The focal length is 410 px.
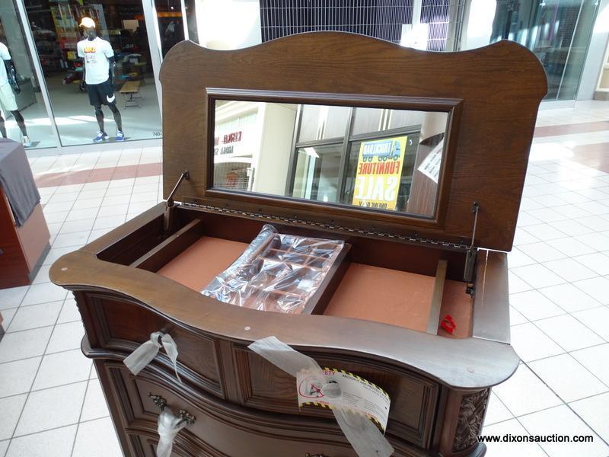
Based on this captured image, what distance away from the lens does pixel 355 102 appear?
1052mm

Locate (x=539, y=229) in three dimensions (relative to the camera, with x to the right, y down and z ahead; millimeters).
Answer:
(1962, 10, 3404)

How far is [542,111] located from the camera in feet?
24.6

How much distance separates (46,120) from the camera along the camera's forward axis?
235 inches

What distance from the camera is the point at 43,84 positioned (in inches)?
219

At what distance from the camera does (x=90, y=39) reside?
552cm

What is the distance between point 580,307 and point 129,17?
6112 mm

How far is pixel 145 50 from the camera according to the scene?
5.84m

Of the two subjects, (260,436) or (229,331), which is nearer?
(229,331)

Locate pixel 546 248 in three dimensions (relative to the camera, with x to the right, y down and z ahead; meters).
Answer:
(1.85, 0.15, 3.11)

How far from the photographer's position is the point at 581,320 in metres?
2.34

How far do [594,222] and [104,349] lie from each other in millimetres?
3855

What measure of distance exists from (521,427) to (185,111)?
1.83 meters

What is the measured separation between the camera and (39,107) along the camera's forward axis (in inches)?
229

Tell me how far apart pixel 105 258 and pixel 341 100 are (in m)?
0.76

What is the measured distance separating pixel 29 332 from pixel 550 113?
830 centimetres

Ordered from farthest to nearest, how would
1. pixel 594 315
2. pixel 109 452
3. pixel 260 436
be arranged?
pixel 594 315
pixel 109 452
pixel 260 436

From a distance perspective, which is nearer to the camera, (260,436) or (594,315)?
(260,436)

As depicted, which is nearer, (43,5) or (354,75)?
(354,75)

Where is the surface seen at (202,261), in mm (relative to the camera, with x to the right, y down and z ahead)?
(-317, 102, 1261)

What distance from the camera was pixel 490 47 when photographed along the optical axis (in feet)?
3.01

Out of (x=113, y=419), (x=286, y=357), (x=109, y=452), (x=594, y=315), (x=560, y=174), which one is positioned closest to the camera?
(x=286, y=357)

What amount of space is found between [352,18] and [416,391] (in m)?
6.30
